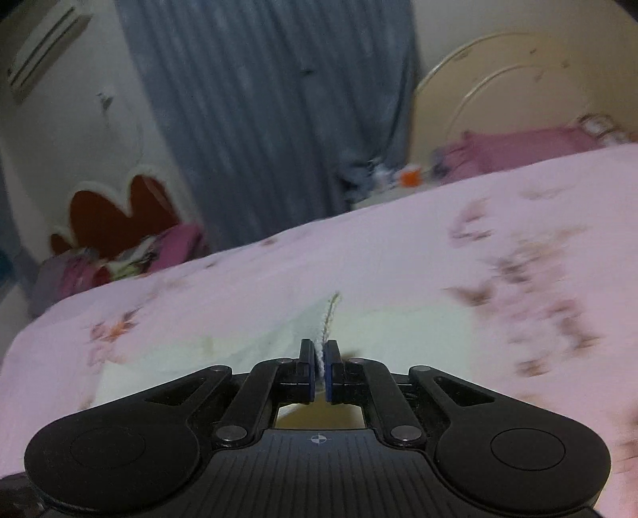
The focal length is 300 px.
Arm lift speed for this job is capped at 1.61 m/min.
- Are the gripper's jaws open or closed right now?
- The gripper's jaws look closed, or very nearly so.
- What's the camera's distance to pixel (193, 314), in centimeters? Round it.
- 37 cm
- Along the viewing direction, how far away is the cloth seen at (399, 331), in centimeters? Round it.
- 25 cm
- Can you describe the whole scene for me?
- This is a bedroom seen from just behind a black gripper, with a pink floral bed cover filling much of the view. Behind it are long blue-grey curtains, a cream rounded headboard and a brown one with a pale scalloped edge. A white air conditioner is mounted high on the wall at the left.
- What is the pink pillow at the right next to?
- The pink pillow is next to the cream rounded headboard.
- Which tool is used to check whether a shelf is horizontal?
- A spirit level.
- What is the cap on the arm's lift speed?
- The lift speed is capped at 1.61 m/min.
